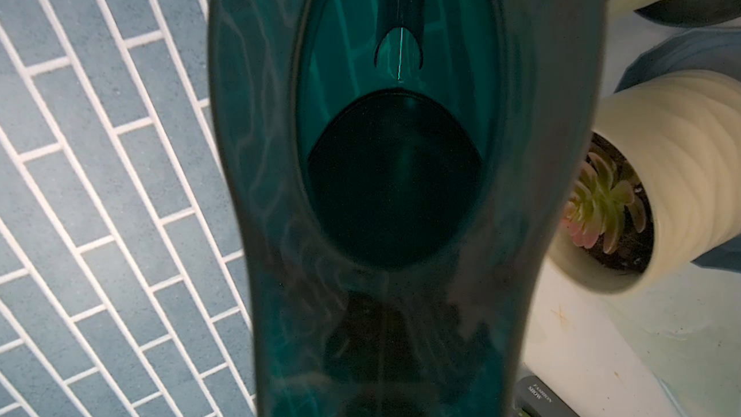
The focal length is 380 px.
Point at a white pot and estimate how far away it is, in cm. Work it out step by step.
Position in the image: (691, 127)
Endpoints: (612, 95), (700, 254)
Span in the image = sqrt((700 - 612)^2 + (254 - 95)^2) = 182 px
Real span ≈ 9.1 cm
Depth = focal length * real span / span in the image = 380 * 9.1 / 182 = 19.0 cm
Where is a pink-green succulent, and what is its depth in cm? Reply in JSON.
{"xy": [602, 196], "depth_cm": 22.5}
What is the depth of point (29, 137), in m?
0.34
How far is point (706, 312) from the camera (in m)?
0.28
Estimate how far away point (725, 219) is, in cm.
19.6
